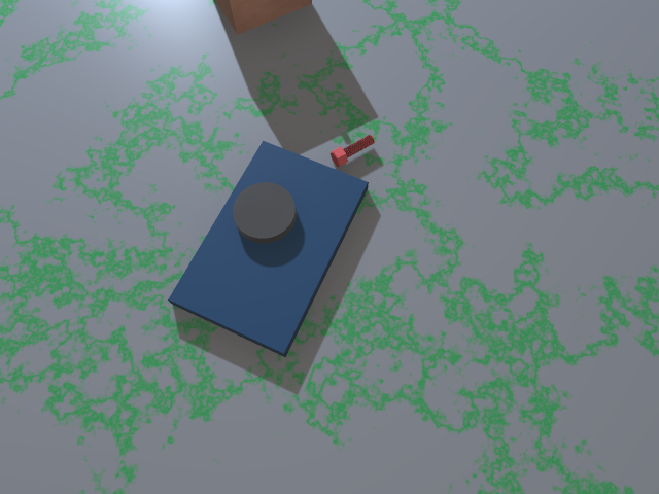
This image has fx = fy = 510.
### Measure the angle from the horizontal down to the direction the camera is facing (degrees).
Approx. 68 deg.

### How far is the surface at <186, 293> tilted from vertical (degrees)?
Approx. 90 deg.

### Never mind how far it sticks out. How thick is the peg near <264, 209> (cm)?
Approx. 4.3cm.

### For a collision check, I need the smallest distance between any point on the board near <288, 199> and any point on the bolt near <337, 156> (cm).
Approx. 0.6cm.

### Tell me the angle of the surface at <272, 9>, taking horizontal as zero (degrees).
Approx. 90 deg.

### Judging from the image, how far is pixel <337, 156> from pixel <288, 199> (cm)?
Approx. 5.2cm.

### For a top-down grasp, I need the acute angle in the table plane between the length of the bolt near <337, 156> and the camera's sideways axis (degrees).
Approx. 32 deg.

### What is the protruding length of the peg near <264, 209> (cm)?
Approx. 0.9cm.

